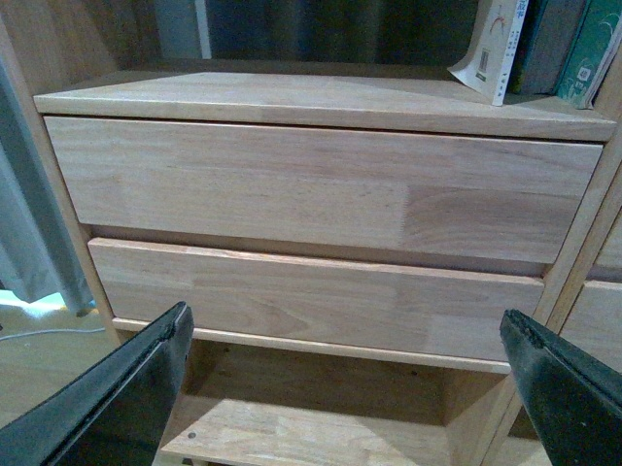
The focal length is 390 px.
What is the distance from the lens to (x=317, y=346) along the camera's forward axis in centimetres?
52.3

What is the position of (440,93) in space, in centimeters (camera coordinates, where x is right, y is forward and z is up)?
(14.1, 41.8, 15.7)

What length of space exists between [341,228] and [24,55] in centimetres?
36.8

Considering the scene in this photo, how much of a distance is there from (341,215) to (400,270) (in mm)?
98

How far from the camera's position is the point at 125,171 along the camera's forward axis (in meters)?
0.427

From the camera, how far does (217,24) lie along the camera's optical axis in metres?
0.702

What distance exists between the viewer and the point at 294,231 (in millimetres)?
434

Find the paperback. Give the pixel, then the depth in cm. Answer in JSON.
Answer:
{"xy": [494, 50], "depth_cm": 38.2}

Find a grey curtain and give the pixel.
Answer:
(24,243)

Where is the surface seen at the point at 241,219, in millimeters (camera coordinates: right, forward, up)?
(-78, 437, 21)

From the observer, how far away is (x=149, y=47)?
1.971 ft

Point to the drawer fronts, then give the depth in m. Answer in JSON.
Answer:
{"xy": [321, 184], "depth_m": 0.398}

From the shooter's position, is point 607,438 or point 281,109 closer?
point 607,438

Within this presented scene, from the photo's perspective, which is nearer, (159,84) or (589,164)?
(589,164)

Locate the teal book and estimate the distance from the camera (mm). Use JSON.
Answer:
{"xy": [589, 54], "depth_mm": 363}

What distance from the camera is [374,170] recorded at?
0.381m

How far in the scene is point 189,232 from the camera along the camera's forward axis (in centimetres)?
45.9

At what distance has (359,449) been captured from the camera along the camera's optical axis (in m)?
0.716

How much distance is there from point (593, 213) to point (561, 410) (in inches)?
14.56

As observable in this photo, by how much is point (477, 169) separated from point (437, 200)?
4.7cm
